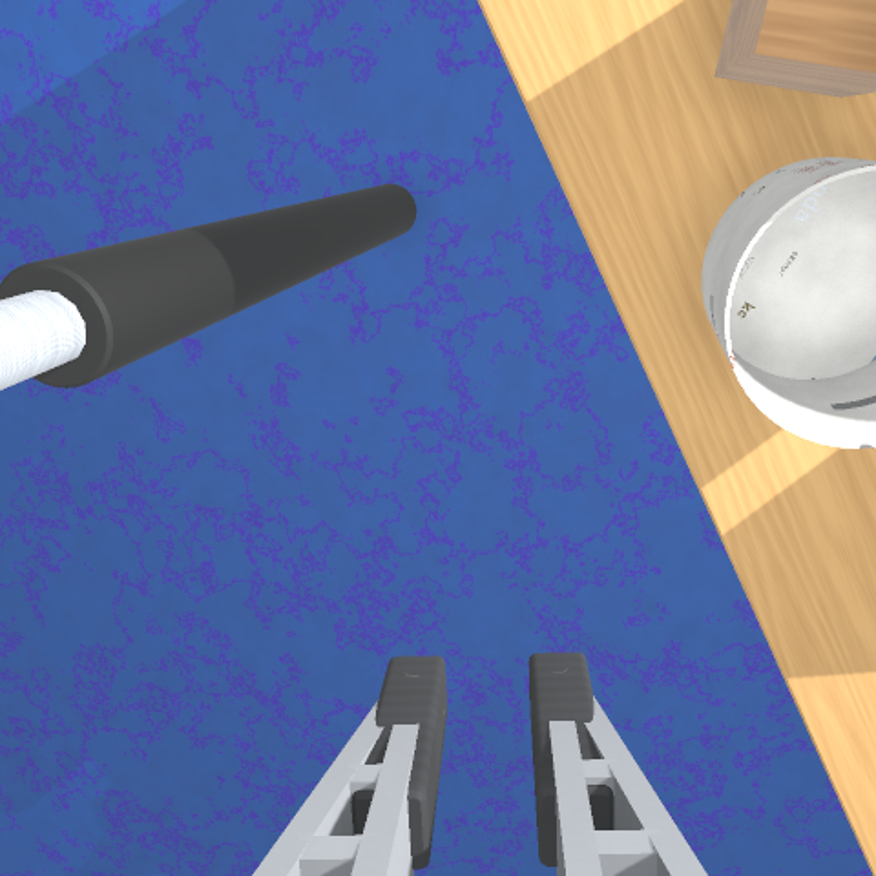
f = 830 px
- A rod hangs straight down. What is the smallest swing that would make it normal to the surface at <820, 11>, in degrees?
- 0 deg.
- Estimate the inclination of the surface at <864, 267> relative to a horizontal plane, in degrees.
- 0 deg.
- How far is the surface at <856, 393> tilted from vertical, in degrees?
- 0 deg.
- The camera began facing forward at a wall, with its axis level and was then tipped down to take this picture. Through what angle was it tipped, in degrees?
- 67 deg.
